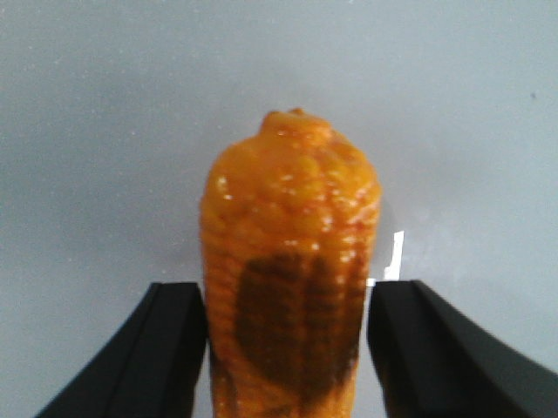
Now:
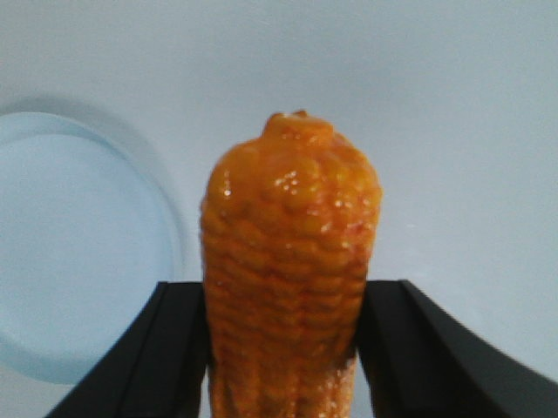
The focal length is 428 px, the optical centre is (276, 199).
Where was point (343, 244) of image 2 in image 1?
moved
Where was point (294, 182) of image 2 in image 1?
moved
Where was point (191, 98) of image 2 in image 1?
out of view
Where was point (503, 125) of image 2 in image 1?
out of view
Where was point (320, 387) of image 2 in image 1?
moved
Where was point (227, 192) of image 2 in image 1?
moved
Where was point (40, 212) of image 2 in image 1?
out of view
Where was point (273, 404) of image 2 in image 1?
moved
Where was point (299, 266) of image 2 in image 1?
moved
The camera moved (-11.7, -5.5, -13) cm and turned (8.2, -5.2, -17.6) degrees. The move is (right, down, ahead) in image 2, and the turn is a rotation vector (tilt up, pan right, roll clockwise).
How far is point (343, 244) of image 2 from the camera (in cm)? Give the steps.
Same point in image 1: it moved, so can't triangulate
Depth ≈ 9.1 cm
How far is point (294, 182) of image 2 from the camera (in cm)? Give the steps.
Same point in image 1: it moved, so can't triangulate
Depth ≈ 8.7 cm
